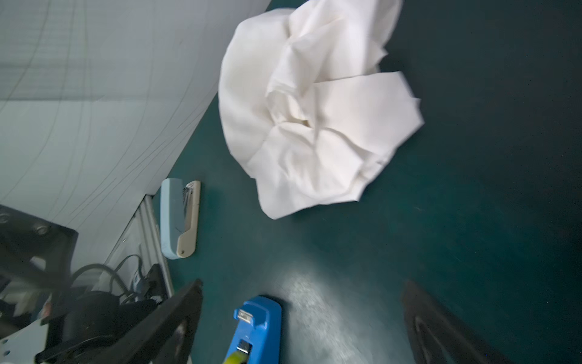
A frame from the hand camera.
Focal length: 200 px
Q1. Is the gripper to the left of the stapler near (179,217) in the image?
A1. no

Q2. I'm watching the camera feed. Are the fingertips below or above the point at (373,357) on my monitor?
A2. above

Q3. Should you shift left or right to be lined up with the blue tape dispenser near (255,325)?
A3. left

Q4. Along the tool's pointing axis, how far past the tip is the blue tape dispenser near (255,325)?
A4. 8.7 cm

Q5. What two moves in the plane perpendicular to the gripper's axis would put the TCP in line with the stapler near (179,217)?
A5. left: 23.5 cm, down: 18.1 cm

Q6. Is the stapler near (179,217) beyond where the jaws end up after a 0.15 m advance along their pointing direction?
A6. yes

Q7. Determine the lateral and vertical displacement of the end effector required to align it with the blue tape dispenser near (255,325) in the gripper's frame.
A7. left: 4.3 cm, down: 17.8 cm

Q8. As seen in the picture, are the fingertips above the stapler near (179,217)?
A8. no

